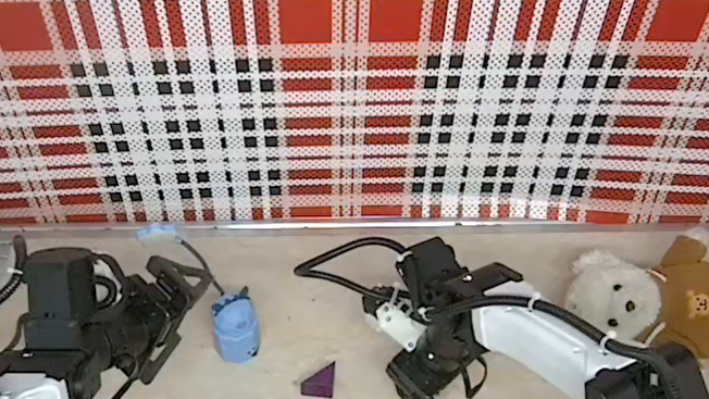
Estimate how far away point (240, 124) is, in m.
1.15
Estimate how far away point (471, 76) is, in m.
1.09
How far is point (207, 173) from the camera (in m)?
1.22
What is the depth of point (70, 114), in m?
1.12
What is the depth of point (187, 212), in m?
1.28
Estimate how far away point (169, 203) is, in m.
1.26
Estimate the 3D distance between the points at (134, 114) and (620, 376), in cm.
78.0
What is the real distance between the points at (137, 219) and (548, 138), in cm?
64.9
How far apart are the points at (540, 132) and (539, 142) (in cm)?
2.0
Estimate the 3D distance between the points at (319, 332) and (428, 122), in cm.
34.4
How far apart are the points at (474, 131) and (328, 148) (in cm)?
21.5
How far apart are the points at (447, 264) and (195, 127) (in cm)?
47.8
